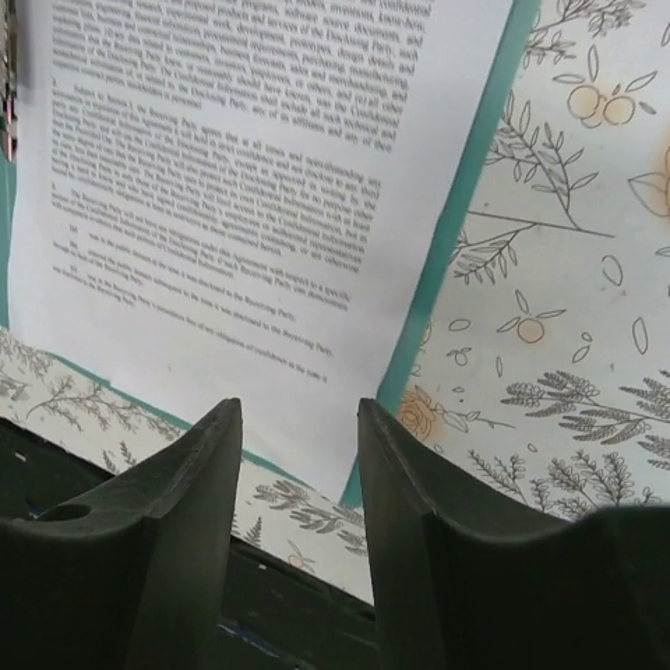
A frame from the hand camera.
If I crop the image to keep only what lies left of the gripper, will the metal clip still be in the crop?

yes

If you were aiming the camera, would you swing it right or left to put the metal clip dead centre?

left

